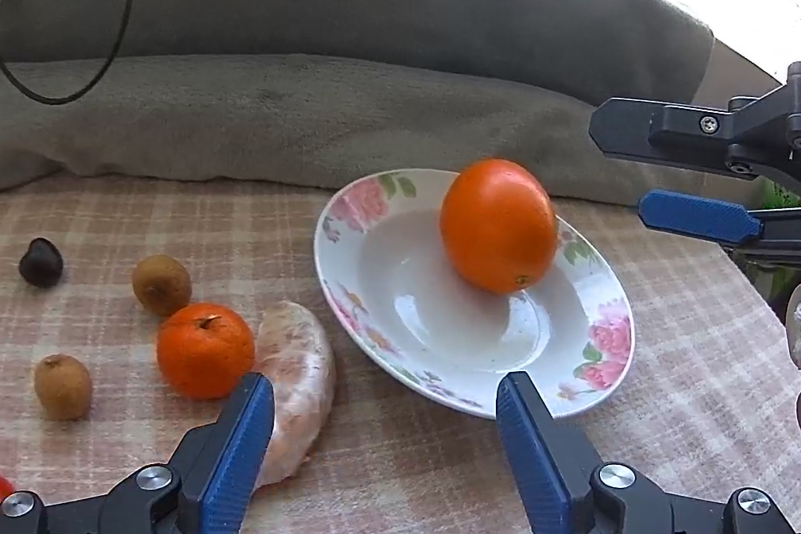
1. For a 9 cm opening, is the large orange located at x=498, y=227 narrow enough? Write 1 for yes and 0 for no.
1
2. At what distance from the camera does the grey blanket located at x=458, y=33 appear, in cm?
32.9 cm or so.
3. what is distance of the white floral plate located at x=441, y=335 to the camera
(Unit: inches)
Roughly 9.6 in.
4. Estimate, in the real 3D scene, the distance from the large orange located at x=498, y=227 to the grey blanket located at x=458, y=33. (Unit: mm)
About 170 mm.
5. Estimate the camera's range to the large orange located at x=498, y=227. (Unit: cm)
About 24.4 cm from the camera.
